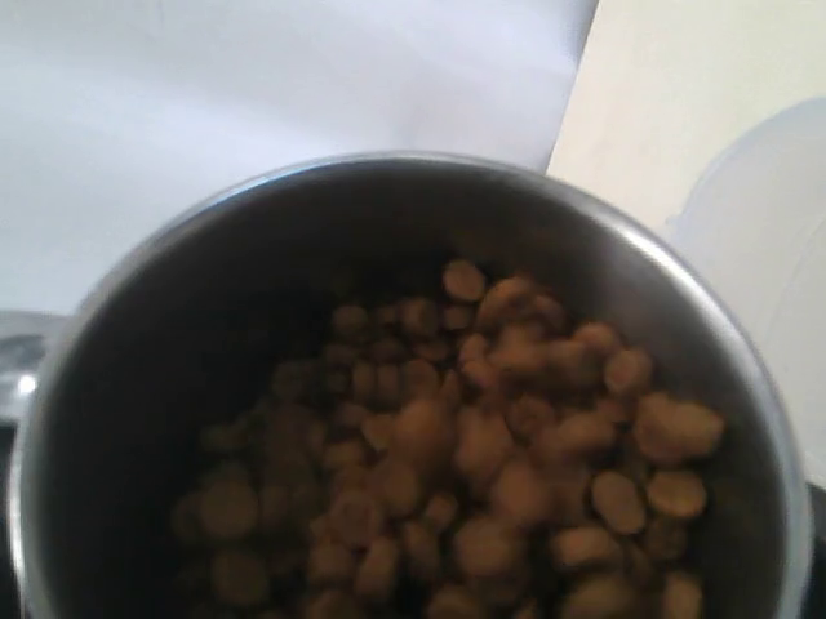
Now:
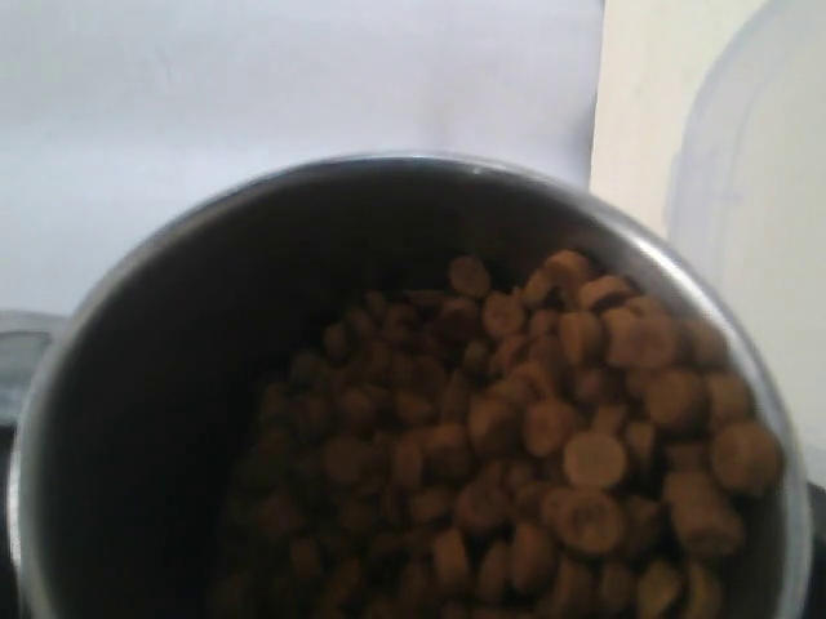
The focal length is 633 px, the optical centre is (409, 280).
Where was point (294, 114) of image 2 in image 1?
[281, 91]
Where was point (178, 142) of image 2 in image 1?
[159, 87]
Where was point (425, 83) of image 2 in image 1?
[409, 96]
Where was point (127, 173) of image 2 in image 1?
[98, 104]
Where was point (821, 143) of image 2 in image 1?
[742, 240]
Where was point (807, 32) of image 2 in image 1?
[751, 143]
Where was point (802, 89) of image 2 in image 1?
[736, 190]
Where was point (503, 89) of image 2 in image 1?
[477, 121]
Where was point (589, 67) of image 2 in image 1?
[554, 122]
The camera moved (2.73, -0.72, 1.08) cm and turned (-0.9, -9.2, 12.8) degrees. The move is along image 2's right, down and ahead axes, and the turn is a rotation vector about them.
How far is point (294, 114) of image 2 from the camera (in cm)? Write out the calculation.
In image 1: (281, 91)
Lens distortion: small
With the camera's turn undone = (281, 91) rotated by (0.9, 9.2, -12.8) degrees = (344, 106)
Parallax in x = 344 - 294 = 50 px
Pixels from centre = 344 - 409 = -65 px
Depth = (focal length × move right - pixels from centre × move ahead) / parallax = (633 × 2.73 - (-65) × 1.08) / 50 = (1728.09 - (-70.2)) / 50 = 1798.29 / 50 = 36.0 cm
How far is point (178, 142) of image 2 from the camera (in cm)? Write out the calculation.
In image 1: (159, 87)
Lens distortion: small
With the camera's turn undone = (159, 87) rotated by (0.9, 9.2, -12.8) degrees = (234, 133)
Parallax in x = 234 - 178 = 56 px
Pixels from centre = 234 - 409 = -175 px
Depth = (focal length × move right - pixels from centre × move ahead) / parallax = (633 × 2.73 - (-175) × 1.08) / 56 = (1728.09 - (-189)) / 56 = 1917.09 / 56 = 34.2 cm
